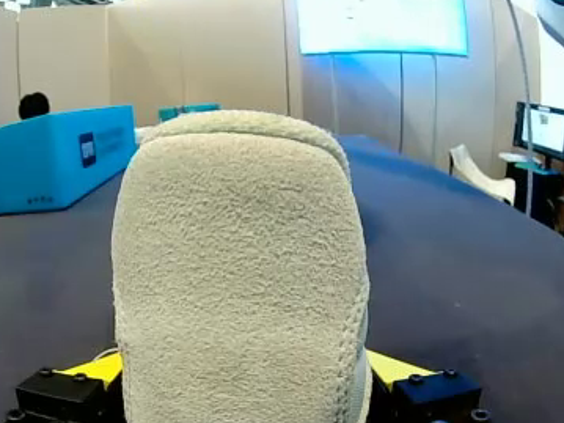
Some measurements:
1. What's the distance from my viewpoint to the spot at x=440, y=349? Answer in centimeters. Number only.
16.2
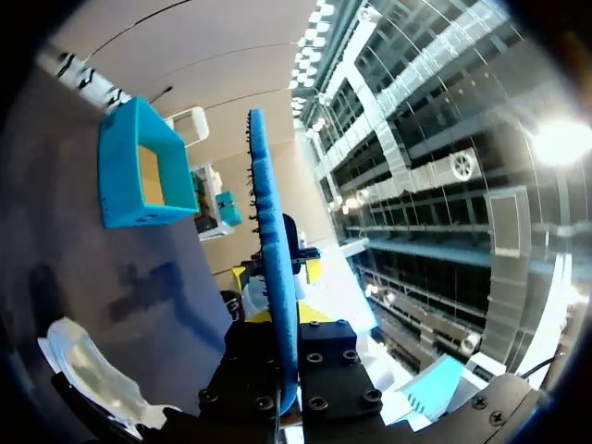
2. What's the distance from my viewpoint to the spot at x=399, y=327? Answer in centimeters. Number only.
584.3
